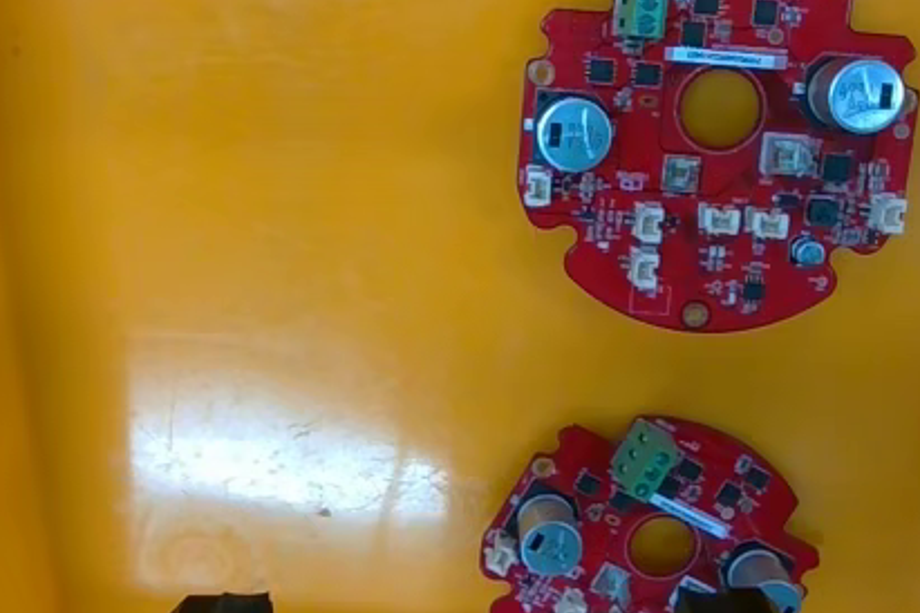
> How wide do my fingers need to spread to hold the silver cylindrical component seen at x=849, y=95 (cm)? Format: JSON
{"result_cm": 1.9}
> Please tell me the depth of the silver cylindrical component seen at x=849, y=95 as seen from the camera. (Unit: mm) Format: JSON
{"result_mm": 186}
